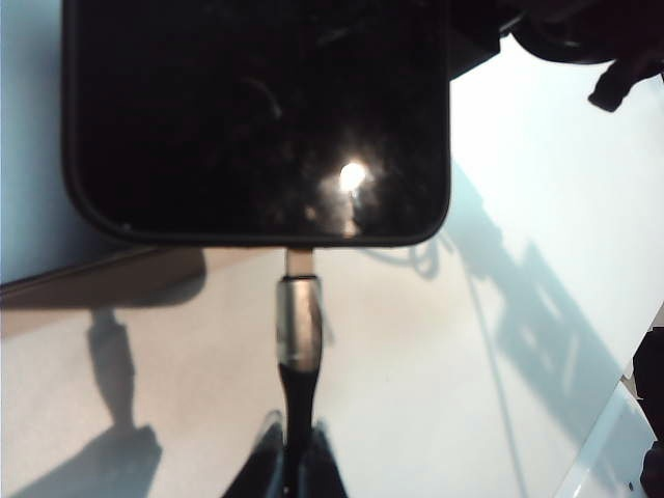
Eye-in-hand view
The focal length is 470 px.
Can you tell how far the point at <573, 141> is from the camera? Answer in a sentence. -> The point at <573, 141> lies at roughly 48.1 cm from the camera.
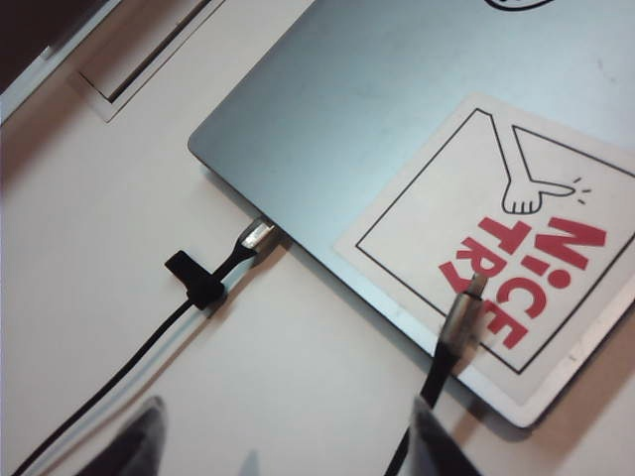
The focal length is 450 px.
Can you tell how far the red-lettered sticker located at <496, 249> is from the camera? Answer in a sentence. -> The red-lettered sticker located at <496, 249> lies at roughly 15.7 cm from the camera.
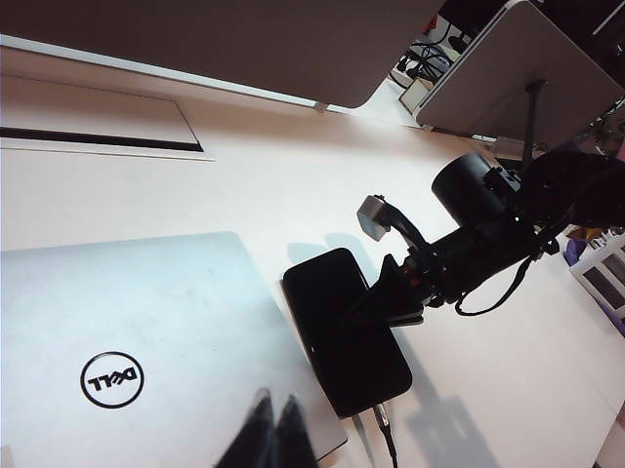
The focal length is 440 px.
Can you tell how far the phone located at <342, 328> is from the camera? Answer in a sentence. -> The phone located at <342, 328> lies at roughly 44.0 cm from the camera.
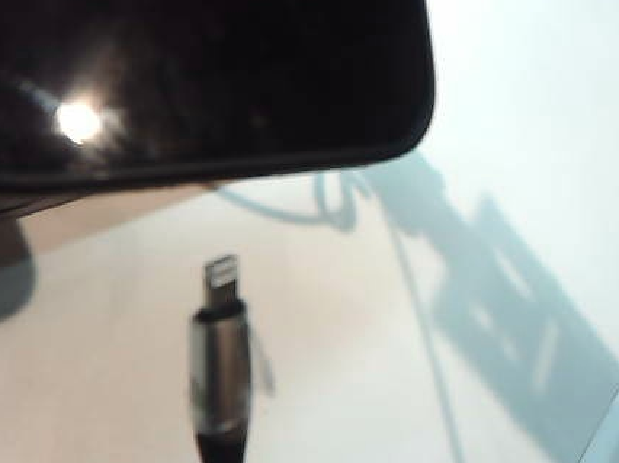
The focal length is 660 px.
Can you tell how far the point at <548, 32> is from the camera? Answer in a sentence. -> The point at <548, 32> lies at roughly 52.4 cm from the camera.
